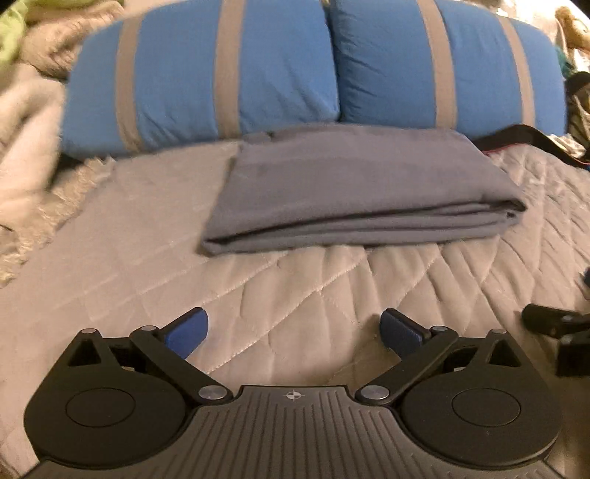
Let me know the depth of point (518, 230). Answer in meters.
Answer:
roughly 0.209 m
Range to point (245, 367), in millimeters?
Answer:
roughly 135 mm
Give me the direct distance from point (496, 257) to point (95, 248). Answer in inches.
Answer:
roughly 15.4 in
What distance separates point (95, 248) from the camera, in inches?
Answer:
roughly 9.7 in
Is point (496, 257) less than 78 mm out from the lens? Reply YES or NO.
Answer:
NO
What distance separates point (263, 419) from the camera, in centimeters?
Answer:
roughly 5.2 cm
